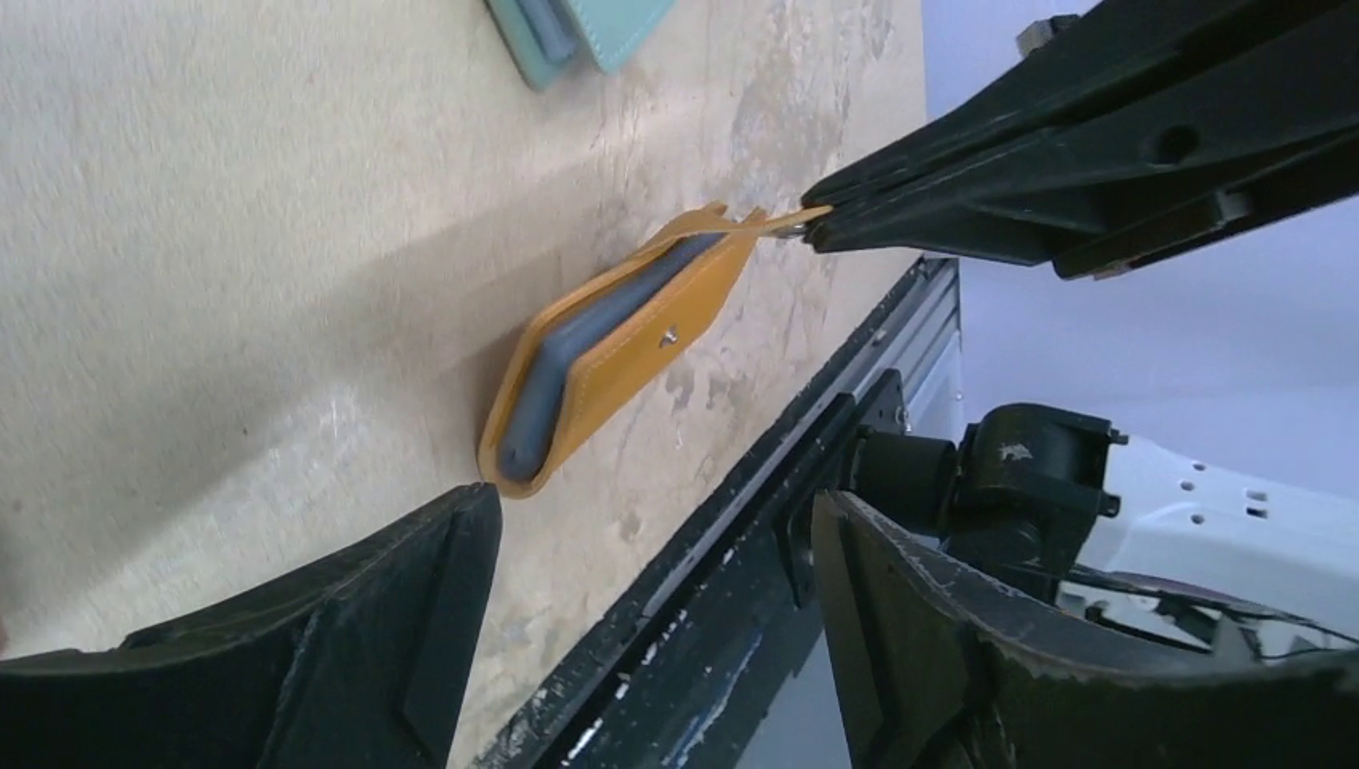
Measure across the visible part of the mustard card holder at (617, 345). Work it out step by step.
Real span ≈ 10.4 cm
Opposite edges: (477, 461), (729, 219)
Span in pixels = sqrt((729 - 477)^2 + (461 - 219)^2) = 349 px
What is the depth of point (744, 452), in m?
0.364
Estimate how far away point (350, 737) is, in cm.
8.3
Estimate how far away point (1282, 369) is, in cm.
55.9
